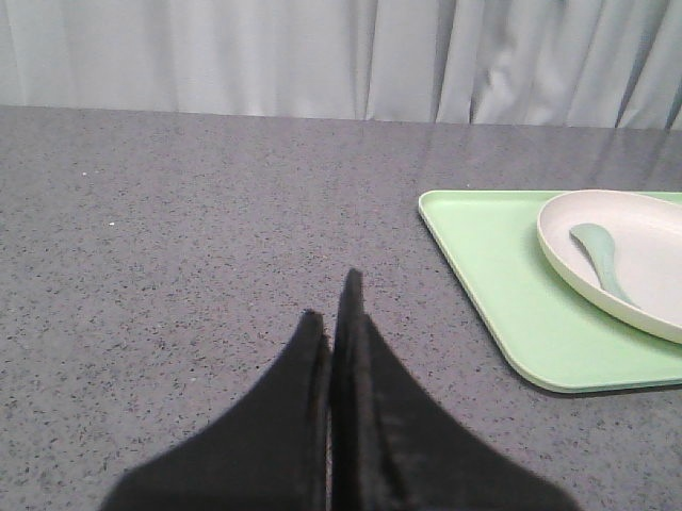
Where along the depth axis is the surface at 145,217, counting from the camera?
A: 1.05 m B: 0.32 m C: 0.71 m D: 0.48 m
=> D
Guess how far the surface at 63,495 is from the lens.
A: 0.14 m B: 0.91 m C: 0.49 m D: 0.26 m
=> D
Depth check: which is nearer the camera, the surface at 547,312 or the surface at 665,191?
A: the surface at 547,312 B: the surface at 665,191
=> A
Is the surface at 269,254 nearer to the camera than the surface at 43,110, or the other way round?
A: the surface at 43,110 B: the surface at 269,254
=> B
Work out how far the surface at 66,226 is from the camera's viewpoint.
A: 0.45 m B: 1.39 m C: 0.79 m
=> A
Please estimate how far the surface at 63,495 lies from the surface at 43,110.
A: 1.08 m B: 2.16 m C: 0.54 m D: 4.32 m
=> C
The surface at 66,226 to the surface at 269,254, how far?
A: 0.60 m B: 0.40 m C: 0.18 m D: 0.26 m
=> C
